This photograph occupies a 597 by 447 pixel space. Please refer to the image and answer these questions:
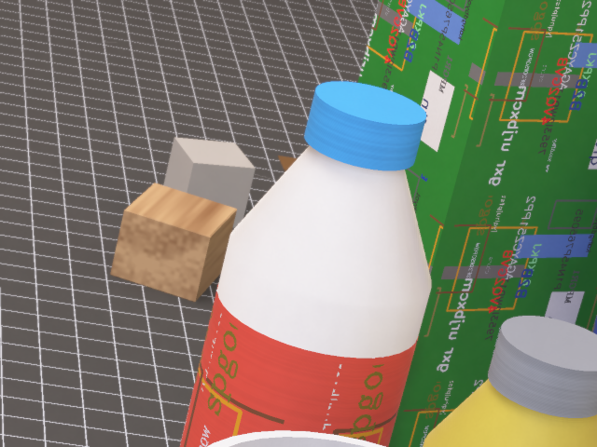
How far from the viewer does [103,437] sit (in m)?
0.74

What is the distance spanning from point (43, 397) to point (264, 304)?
16.3 cm

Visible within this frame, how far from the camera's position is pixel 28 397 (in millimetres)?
750

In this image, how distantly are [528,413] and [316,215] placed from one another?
79 mm

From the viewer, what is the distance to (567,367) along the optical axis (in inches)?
22.33

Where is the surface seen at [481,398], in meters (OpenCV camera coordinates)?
(0.046, 0.043, 0.583)

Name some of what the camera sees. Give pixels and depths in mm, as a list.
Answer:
- bottle [321, 284]: 605 mm

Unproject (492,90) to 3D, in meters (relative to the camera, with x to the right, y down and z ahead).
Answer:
(0.058, -0.040, 0.703)

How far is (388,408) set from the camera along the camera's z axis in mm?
630

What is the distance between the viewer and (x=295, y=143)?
1036 mm

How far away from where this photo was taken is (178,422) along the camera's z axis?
758mm

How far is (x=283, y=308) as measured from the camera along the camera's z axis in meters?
0.61

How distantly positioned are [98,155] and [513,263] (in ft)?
0.91

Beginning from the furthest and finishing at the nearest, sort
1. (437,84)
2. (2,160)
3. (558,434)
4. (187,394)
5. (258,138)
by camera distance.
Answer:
(258,138) → (2,160) → (187,394) → (437,84) → (558,434)

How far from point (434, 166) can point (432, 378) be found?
2.76 inches

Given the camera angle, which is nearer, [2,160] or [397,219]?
[397,219]

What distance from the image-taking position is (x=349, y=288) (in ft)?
1.99

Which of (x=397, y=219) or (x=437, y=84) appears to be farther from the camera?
(x=437, y=84)
